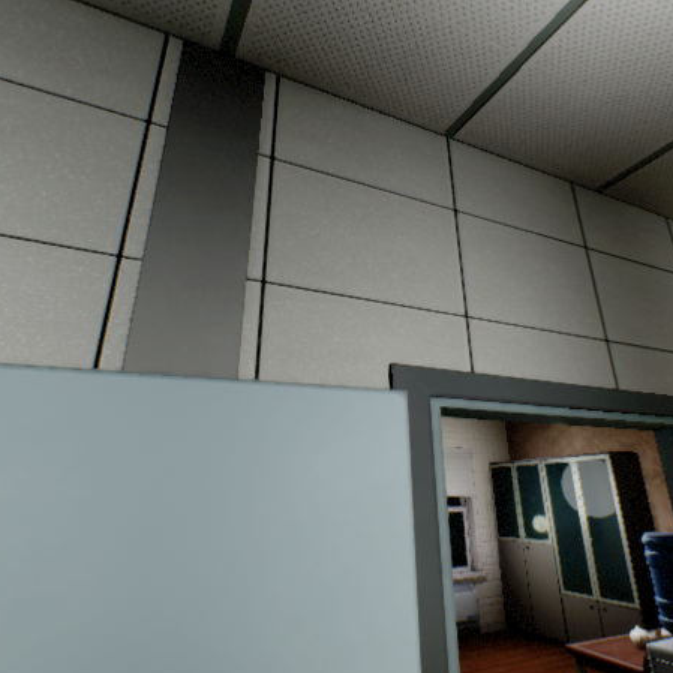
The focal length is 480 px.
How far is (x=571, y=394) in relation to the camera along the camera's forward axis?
1943mm

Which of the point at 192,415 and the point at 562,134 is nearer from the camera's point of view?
the point at 192,415

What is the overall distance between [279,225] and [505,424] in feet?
24.5

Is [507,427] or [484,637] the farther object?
[507,427]

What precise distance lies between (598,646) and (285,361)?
15.1ft

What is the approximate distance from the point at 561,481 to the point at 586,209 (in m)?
5.00

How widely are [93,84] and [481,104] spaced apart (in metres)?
1.46

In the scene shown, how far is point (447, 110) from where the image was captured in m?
1.93

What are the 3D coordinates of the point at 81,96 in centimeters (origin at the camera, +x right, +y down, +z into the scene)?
(-78, -75, 147)

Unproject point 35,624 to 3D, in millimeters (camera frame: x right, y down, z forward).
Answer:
(-560, 531, 1003)

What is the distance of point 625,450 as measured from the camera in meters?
6.14

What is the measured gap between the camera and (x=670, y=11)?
57.6 inches

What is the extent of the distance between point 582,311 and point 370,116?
1.31 metres

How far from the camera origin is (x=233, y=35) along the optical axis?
1641 millimetres

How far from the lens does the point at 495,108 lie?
1.92 meters

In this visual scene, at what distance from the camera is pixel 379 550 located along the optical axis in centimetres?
124

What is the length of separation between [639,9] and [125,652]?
7.49 feet

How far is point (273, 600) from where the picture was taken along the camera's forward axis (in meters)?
1.14

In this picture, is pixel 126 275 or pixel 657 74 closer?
pixel 126 275

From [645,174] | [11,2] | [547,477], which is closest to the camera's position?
[11,2]

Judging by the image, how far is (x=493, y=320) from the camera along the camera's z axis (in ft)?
6.28

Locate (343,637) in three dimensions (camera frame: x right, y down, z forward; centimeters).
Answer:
(2, 67, 116)

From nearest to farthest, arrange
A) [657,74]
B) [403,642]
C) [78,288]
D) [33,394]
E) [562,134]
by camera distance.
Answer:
1. [33,394]
2. [403,642]
3. [78,288]
4. [657,74]
5. [562,134]
